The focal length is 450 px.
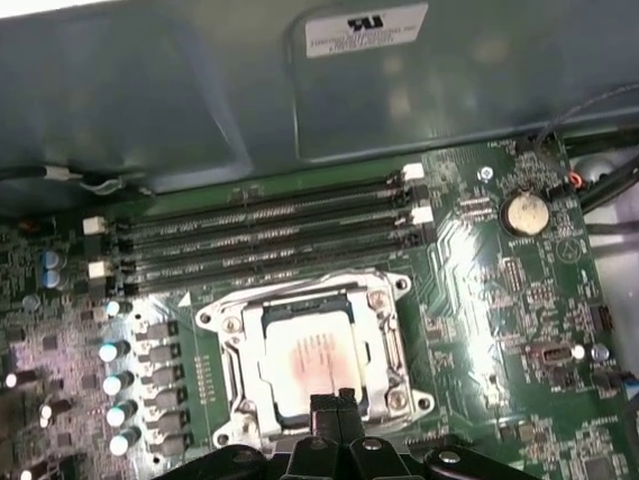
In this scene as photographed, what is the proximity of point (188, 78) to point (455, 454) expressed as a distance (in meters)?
0.121

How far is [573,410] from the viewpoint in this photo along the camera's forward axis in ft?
0.690

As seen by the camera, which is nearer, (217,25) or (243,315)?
(217,25)

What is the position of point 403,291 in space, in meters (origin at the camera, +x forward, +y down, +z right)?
(0.213, 0.025, 0.040)

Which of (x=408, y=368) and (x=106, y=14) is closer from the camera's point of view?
(x=106, y=14)

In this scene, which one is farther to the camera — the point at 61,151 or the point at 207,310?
the point at 207,310

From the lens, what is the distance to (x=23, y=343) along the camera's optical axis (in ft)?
0.676

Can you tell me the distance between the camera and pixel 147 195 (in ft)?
0.708

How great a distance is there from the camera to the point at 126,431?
20.1 centimetres

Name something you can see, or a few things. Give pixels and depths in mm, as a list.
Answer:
- cpu cover (235,352): 204 mm
- case wall (234,77): 127 mm
- coin battery (525,215): 215 mm

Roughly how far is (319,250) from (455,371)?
8.6 cm

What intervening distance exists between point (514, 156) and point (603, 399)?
0.123 metres

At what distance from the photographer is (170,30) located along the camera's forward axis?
102 mm

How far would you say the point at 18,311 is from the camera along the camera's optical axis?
20.8cm

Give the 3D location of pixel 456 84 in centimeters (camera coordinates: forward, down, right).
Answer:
(15.8, -5.5, 4.8)

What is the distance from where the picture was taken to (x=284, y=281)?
212mm

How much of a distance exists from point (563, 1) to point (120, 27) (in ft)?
0.367

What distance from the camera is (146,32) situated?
101mm
